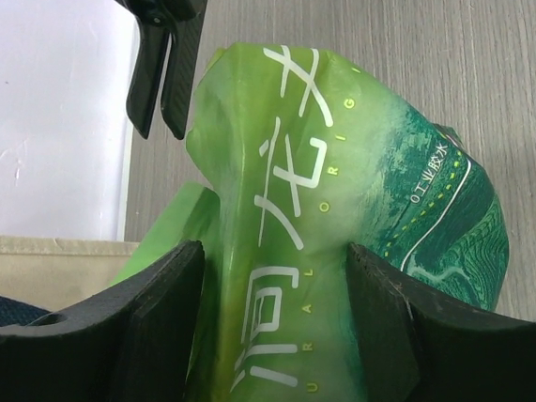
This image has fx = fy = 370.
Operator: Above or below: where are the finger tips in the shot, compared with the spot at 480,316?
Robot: above
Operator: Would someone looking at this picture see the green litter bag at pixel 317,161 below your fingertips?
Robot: no
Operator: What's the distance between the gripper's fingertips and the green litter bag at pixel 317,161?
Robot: approximately 1.6 inches
